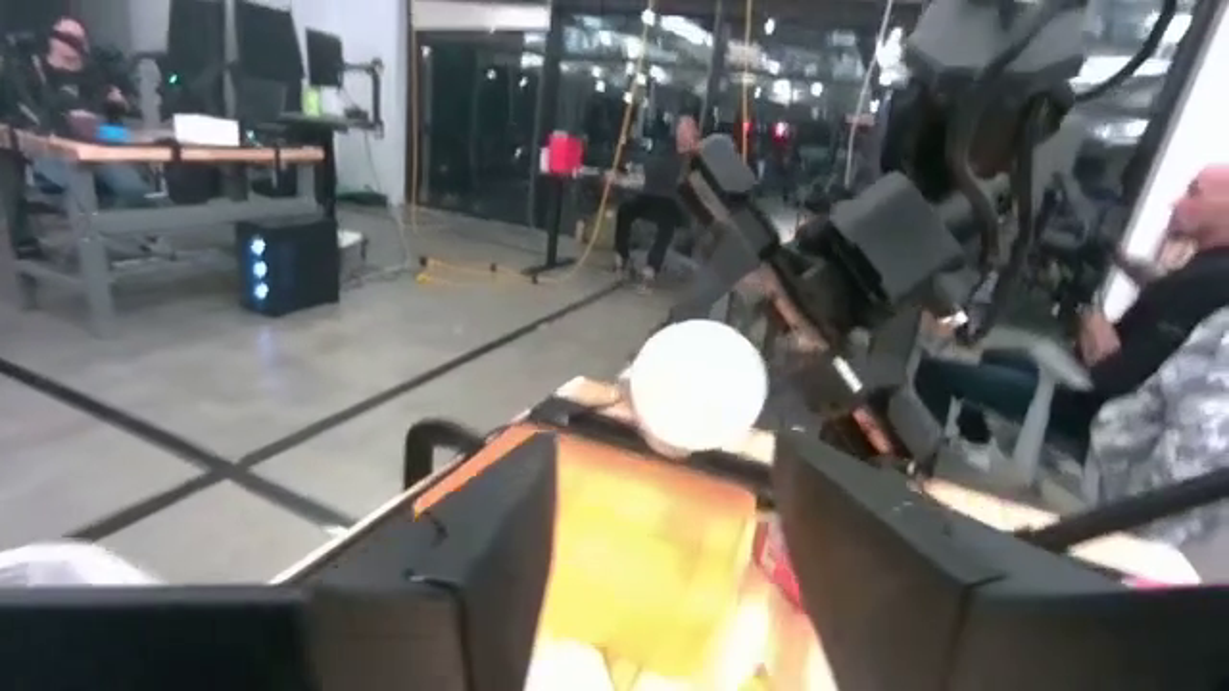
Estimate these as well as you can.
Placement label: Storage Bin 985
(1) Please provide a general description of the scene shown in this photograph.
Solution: The photograph shows an indoor workspace with a concrete floor marked by dark crossing lines, viewed from between two dark gripper jaws. Robotic equipment stands on the right, and several people are seated around the room. A workbench with monitors and a computer tower is on the left, and large dark windows line the back.
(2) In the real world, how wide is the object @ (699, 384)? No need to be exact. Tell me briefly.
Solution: About 2in across.
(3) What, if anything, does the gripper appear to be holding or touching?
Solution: Apparently an orange-yellow object, though contact is unclear
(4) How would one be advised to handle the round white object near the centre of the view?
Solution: Grasp it gently around its sides
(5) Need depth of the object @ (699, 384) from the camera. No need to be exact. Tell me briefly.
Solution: The depth is 9in.
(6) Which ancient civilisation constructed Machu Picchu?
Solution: Machu Picchu was constructed by the Inca civilisation in the fifteenth century.
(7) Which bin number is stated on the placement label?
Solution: 985
